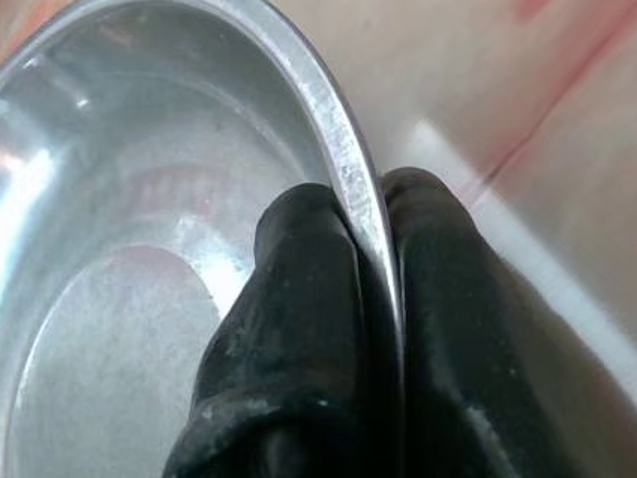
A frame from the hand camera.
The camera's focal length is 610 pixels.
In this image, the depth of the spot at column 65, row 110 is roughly 16.9 centimeters.
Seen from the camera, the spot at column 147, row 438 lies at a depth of 13.5 centimeters.
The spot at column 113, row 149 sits 16.8 centimeters from the camera.
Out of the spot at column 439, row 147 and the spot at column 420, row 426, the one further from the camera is the spot at column 439, row 147.
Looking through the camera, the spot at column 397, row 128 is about 15.0 centimeters away.
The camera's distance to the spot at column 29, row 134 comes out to 17.7 centimeters.
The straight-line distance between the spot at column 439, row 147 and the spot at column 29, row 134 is 11.7 centimeters.
